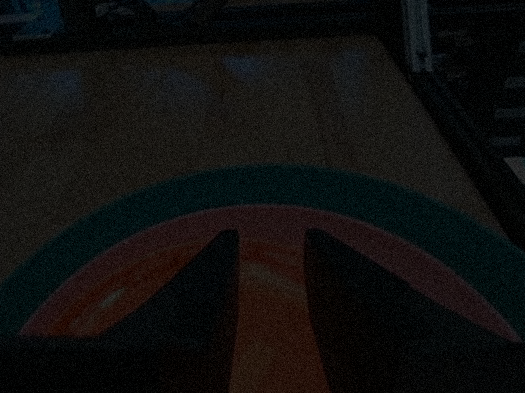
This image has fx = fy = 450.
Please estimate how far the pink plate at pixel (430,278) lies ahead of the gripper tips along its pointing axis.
0.067 metres
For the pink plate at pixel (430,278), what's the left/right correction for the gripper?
0.077 metres to the right
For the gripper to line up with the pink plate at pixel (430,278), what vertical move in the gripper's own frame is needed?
0.054 metres down
